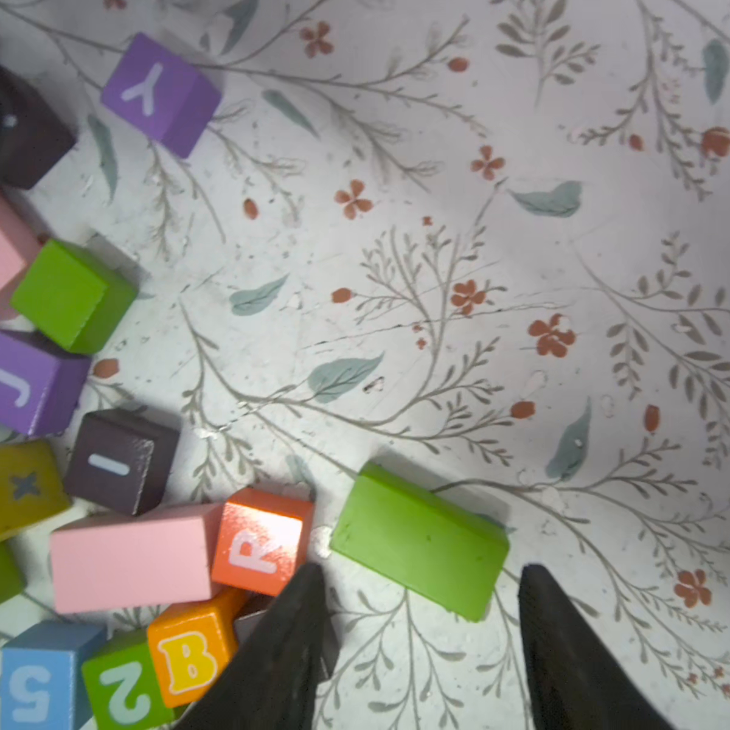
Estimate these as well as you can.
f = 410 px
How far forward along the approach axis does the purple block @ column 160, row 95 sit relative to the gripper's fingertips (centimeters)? 11.4 cm
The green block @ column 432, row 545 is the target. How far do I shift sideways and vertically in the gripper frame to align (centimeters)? 0.3 cm right, 3.3 cm down
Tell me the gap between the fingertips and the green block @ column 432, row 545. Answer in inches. 2.1 in
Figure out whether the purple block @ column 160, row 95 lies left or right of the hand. left
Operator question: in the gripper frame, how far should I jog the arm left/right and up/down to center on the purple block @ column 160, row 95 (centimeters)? 9.9 cm left, 10.2 cm up
